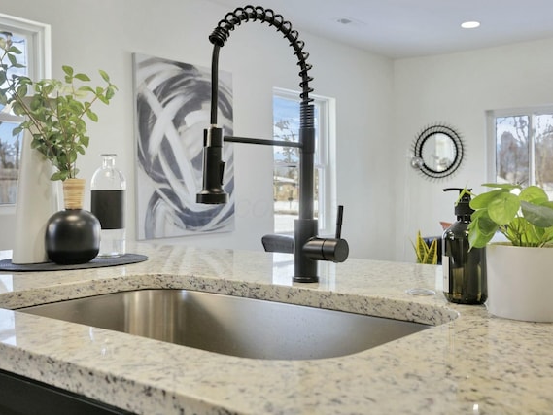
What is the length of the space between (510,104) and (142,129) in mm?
3750

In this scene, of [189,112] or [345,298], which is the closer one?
[345,298]

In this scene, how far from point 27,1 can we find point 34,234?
2278 millimetres

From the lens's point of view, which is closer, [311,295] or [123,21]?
[311,295]

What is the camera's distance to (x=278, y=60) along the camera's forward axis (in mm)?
4906

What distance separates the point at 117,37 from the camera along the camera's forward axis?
370 cm

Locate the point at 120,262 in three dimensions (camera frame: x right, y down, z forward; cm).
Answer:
(-39, 14, 148)

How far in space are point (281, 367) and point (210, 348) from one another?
68 cm

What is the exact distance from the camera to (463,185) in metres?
6.02

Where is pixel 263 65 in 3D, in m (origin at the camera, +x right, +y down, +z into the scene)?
(-0.10, -1.15, 4.76)

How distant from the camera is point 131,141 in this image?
3.80 m

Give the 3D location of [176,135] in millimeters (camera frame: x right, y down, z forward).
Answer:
(-685, -492, 4042)

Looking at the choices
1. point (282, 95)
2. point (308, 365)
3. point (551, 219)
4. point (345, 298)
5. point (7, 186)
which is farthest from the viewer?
point (282, 95)

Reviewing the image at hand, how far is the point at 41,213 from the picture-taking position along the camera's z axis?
1.47 m

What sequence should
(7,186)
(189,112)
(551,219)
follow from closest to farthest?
1. (551,219)
2. (7,186)
3. (189,112)

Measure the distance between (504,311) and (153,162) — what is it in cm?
327

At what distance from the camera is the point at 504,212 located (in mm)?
825

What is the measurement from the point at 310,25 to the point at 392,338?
4392mm

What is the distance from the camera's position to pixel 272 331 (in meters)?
1.17

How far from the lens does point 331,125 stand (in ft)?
18.4

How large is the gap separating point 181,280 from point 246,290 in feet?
0.60

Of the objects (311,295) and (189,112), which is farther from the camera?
(189,112)

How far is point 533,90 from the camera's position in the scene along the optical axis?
5646 millimetres
